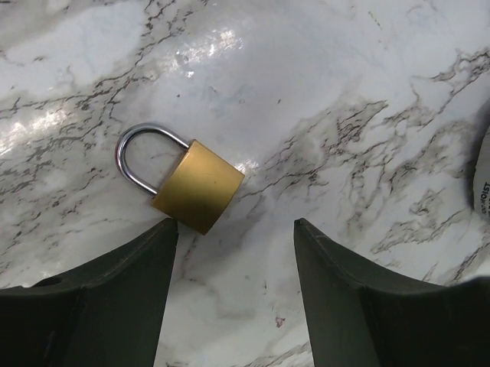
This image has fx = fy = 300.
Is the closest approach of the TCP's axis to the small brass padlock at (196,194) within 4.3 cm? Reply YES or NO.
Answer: YES
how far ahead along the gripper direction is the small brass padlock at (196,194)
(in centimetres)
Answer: 0.9 cm
